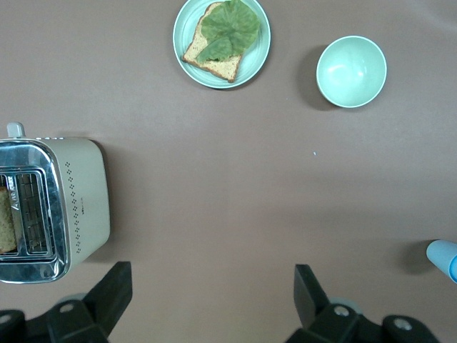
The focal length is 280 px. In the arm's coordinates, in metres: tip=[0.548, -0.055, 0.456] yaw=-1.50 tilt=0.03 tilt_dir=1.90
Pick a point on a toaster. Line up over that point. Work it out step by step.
Toaster: at (54, 206)
Going straight down, the gripper lands at: (232, 182)
Offset right in the picture ≈ -0.295 m
Offset up in the picture ≈ -0.014 m
Picture right, in the arm's axes = (cos(yaw), sin(yaw)) = (cos(-1.50), sin(-1.50)) = (0.071, -0.997)
Picture up, in the arm's axes = (-sin(yaw), cos(yaw)) = (0.997, 0.071)
Move = offset right × picture right + offset up × picture up = -0.295 × (0.071, -0.997) + (-0.014) × (0.997, 0.071) = (-0.035, 0.293) m
New position = tip + move = (0.548, -0.055) + (-0.035, 0.293) = (0.513, 0.238) m
Length of the move = √((-0.035)² + 0.293²) = 0.295 m
Already lined up (within 0.02 m)? 0.295 ≥ 0.02, so no
